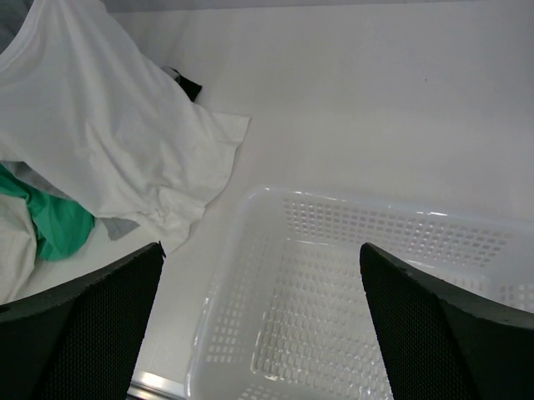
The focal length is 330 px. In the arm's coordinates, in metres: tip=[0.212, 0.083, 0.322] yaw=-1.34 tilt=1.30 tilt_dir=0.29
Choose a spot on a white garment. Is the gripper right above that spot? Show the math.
White garment: pixel (97, 120)
Where the gripper would land: (311, 314)
Gap right in the picture ≈ -0.294 m
Gap up in the picture ≈ 0.268 m
Picture right, in the arm's axes = (cos(yaw), sin(yaw)) = (cos(-1.34), sin(-1.34)) = (0.229, -0.973)
Picture up, in the arm's axes = (-sin(yaw), cos(yaw)) = (0.973, 0.229)
Move = gap right × picture right + gap up × picture up = -0.294 × (0.229, -0.973) + 0.268 × (0.973, 0.229) = (0.193, 0.347) m
New position = tip + move = (0.212, 0.083) + (0.193, 0.347) = (0.405, 0.430) m
Distance to move = √(0.193² + 0.347²) = 0.397 m
Lined up (within 0.02 m)? 0.397 ≥ 0.02, so no
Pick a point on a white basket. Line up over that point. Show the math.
White basket: pixel (286, 332)
Where the gripper would land: (311, 314)
Gap right in the picture ≈ -0.035 m
Gap up in the picture ≈ -0.023 m
Picture right, in the arm's axes = (cos(yaw), sin(yaw)) = (cos(-1.34), sin(-1.34)) = (0.229, -0.973)
Picture up, in the arm's axes = (-sin(yaw), cos(yaw)) = (0.973, 0.229)
Move = gap right × picture right + gap up × picture up = -0.035 × (0.229, -0.973) + (-0.023) × (0.973, 0.229) = (-0.030, 0.029) m
New position = tip + move = (0.212, 0.083) + (-0.030, 0.029) = (0.182, 0.112) m
Distance to move = √((-0.030)² + 0.029²) = 0.042 m
Lined up to begin with (within 0.02 m)? 0.042 ≥ 0.02, so no
